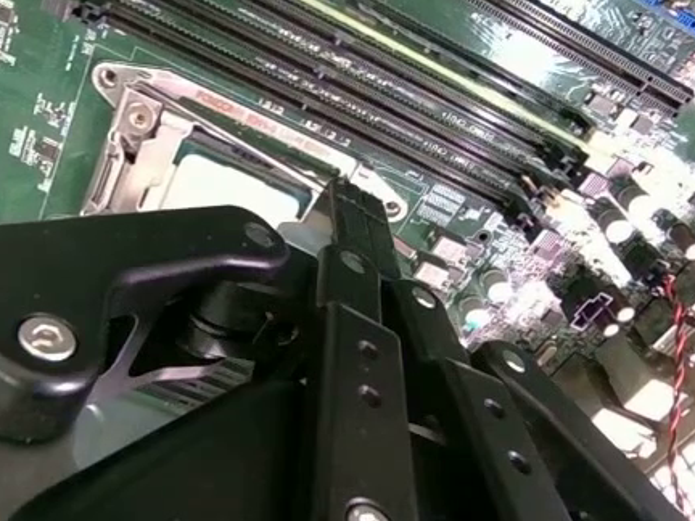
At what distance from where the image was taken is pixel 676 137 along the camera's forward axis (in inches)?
7.79

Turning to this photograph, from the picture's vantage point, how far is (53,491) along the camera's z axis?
6.0 centimetres

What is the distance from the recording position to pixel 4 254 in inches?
3.06

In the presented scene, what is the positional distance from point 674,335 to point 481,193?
0.082 metres

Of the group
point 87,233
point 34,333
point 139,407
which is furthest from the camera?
point 139,407

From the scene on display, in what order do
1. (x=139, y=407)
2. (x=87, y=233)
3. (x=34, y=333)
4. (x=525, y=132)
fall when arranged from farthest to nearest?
(x=139, y=407), (x=525, y=132), (x=87, y=233), (x=34, y=333)

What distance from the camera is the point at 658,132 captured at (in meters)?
0.197

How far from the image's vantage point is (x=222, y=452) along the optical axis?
0.073 m

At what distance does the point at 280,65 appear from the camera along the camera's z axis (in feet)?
0.576

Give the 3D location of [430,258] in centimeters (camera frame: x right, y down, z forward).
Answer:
(2.7, -0.1, 21.1)

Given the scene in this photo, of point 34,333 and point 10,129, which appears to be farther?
point 10,129

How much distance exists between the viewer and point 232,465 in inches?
2.83

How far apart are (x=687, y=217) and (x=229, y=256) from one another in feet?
0.552

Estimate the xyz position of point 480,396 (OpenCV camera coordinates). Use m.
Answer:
(0.020, 0.020, 0.097)

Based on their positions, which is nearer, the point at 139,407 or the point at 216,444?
the point at 216,444

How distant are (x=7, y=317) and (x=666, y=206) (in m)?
0.199

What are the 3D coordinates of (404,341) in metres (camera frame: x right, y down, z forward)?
(0.010, 0.015, 0.115)

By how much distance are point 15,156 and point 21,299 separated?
137 millimetres

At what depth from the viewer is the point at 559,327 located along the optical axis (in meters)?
0.234

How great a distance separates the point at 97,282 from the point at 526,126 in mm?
143

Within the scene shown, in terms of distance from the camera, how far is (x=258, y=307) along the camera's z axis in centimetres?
11.1

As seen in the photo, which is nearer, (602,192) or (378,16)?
(378,16)
